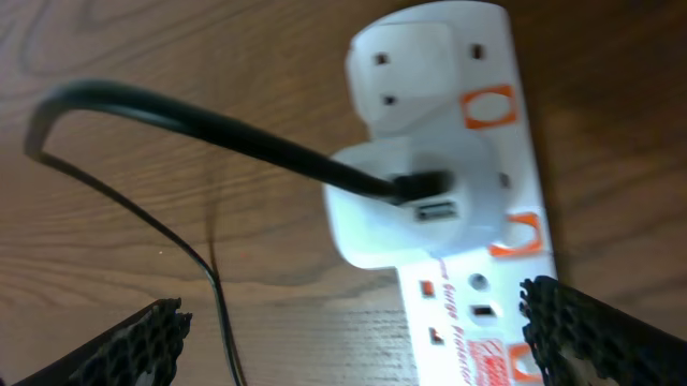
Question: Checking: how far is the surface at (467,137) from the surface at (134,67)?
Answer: Approximately 0.264 m

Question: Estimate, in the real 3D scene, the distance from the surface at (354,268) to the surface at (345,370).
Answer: Approximately 0.066 m

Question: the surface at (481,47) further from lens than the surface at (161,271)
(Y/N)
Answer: N

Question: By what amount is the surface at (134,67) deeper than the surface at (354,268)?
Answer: Approximately 0.065 m

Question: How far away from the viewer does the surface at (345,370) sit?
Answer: Approximately 0.215 m

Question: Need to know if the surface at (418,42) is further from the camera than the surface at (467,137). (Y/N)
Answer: Y

